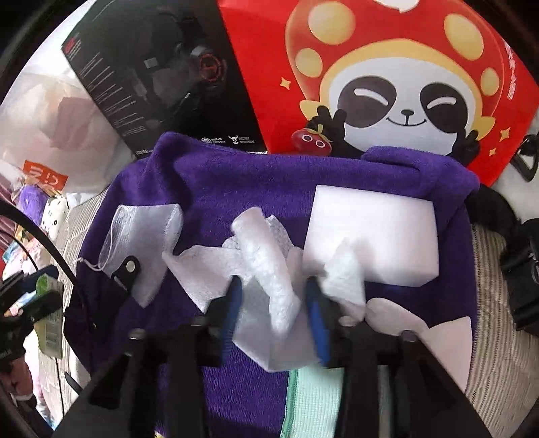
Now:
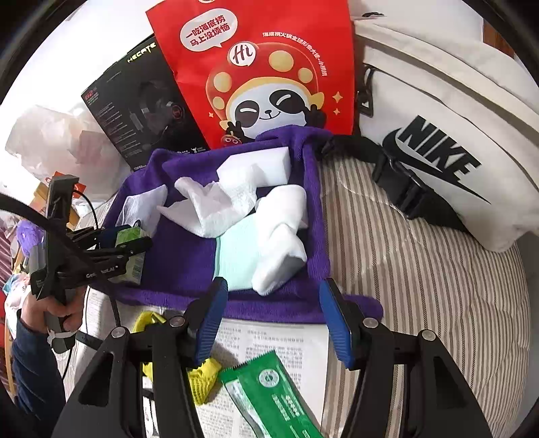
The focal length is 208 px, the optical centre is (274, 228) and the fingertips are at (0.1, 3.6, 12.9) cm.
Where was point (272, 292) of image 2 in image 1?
out of view
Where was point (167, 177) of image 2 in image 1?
[184, 186]
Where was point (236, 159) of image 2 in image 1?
[333, 203]
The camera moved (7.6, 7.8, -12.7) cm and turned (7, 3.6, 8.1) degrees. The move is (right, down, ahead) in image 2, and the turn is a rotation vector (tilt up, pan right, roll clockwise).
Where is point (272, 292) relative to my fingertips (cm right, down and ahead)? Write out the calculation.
Same point in image 1: out of view, so can't triangulate
Estimated depth ≈ 17.5 cm
Right of the camera ≈ -0.1 cm
Down from the camera ≈ 5.6 cm
Offset = (right, down, depth) - fingertips = (-0.1, 5.6, 17.5) - (0.1, 3.6, 12.9) = (-0.2, 2.0, 4.6) cm
Between the fingers? no
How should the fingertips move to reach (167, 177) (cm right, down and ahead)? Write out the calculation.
Same point in image 1: (184, 186)
Lens distortion: too large to triangulate
Estimated depth ≈ 29.4 cm
Right of the camera ≈ -17.0 cm
Down from the camera ≈ -8.2 cm
Offset = (right, down, depth) - fingertips = (-17.0, -8.2, 29.4) - (0.1, 3.6, 12.9) = (-17.1, -11.8, 16.5) cm
Between the fingers? no
